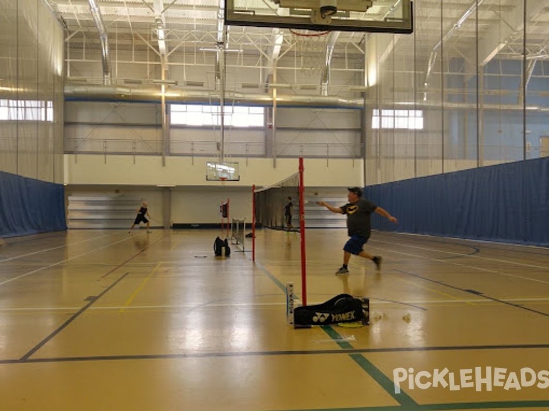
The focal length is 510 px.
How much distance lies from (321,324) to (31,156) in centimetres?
2468

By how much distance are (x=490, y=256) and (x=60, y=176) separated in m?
26.3

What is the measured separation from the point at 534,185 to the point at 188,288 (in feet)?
43.4

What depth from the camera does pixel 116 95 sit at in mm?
30783

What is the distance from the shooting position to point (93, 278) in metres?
8.57

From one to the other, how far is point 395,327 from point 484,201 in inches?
625

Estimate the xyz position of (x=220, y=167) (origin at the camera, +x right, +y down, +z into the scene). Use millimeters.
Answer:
(-3247, -2325, 31152)

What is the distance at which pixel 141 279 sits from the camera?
8.38m

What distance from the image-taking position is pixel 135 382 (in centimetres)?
325

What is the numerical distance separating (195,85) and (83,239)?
13770 millimetres

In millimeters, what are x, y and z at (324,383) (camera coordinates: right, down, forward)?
(317, 1123, 3242)

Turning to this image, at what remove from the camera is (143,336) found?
14.8 ft

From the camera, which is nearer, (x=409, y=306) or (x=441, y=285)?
(x=409, y=306)

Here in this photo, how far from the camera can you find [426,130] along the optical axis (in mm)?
24288

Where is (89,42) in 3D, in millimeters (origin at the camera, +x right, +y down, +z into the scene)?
(-12216, -10772, 33767)

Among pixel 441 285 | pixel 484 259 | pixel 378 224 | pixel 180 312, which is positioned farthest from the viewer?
pixel 378 224

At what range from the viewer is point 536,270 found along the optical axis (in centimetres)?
984

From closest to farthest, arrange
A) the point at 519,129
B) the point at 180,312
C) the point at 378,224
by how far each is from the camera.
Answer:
the point at 180,312
the point at 519,129
the point at 378,224

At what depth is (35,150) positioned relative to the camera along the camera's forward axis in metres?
26.5

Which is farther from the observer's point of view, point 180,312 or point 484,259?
point 484,259

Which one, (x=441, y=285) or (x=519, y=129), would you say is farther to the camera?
(x=519, y=129)

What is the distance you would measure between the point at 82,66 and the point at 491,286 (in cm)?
3266

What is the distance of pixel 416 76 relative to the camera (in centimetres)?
2527
